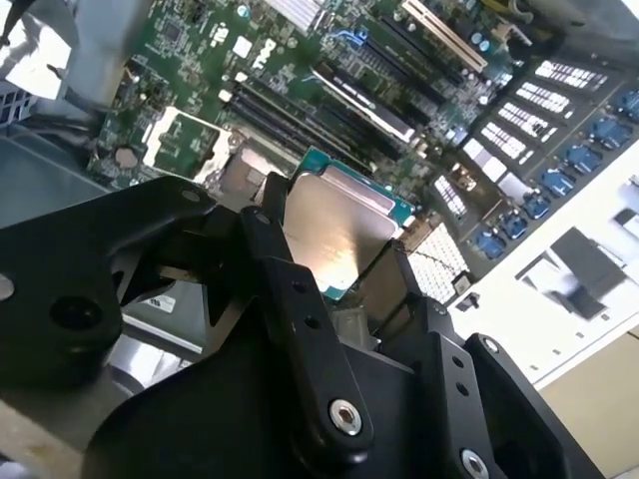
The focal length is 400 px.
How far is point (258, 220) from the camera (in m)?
0.107
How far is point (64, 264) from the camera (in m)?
0.068
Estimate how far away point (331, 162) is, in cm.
13.3
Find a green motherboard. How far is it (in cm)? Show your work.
Pixel: (205, 50)
Opposite edges: (116, 100), (489, 100)
Size in the image = 489 - 116 = 373 px
True size ≈ 33.4 cm
Depth = focal length · true size / size in the image = 400 · 33.4 / 373 = 35.8 cm
